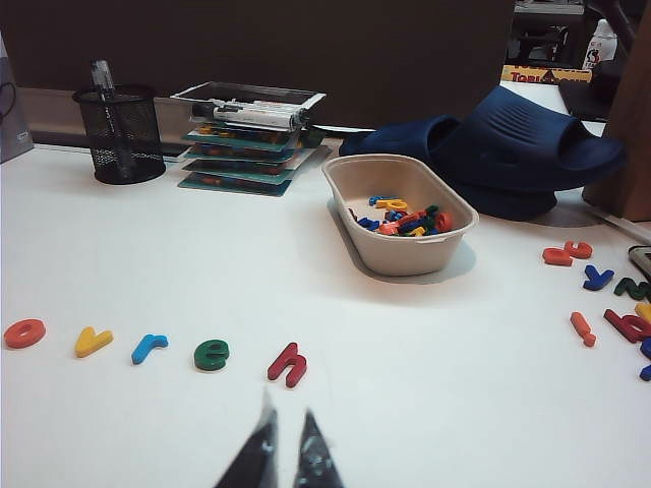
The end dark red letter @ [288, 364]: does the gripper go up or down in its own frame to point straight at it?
down
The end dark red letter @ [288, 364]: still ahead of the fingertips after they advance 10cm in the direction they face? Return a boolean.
true
